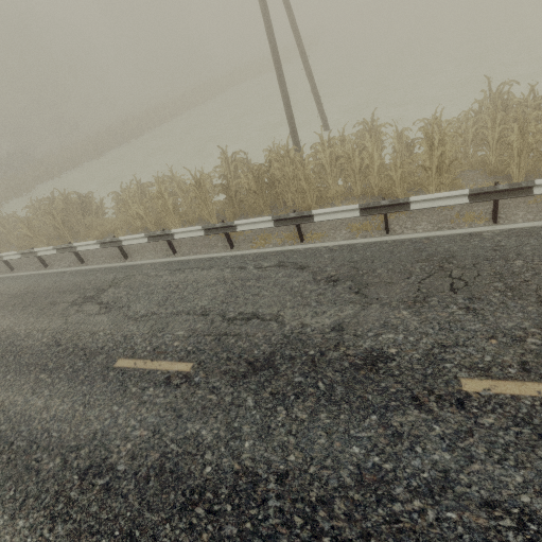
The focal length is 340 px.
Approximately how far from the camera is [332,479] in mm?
4009

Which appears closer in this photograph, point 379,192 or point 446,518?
point 446,518

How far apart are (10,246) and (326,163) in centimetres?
1568

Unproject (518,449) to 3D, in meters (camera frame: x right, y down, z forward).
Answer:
(2.58, 1.86, 3.78)

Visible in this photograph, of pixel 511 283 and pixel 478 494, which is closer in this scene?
pixel 478 494

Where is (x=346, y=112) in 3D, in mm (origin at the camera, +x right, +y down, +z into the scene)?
(4203, -8955, 19175)

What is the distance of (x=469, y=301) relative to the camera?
5451 millimetres

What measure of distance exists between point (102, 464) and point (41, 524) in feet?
3.12

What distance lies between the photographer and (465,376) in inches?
178

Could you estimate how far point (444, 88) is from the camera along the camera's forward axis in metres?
17.3

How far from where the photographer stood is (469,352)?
15.7ft

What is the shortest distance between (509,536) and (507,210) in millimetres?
6147

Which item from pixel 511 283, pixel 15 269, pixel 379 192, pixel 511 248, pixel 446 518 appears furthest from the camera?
pixel 15 269

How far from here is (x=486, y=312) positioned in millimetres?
5210

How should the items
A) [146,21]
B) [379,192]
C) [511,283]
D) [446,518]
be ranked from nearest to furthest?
[446,518] → [511,283] → [379,192] → [146,21]

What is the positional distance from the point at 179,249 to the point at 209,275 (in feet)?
8.20

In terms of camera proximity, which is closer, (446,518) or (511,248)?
(446,518)

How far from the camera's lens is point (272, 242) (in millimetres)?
8995

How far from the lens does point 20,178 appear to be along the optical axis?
26234mm

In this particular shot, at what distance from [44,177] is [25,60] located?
757 inches
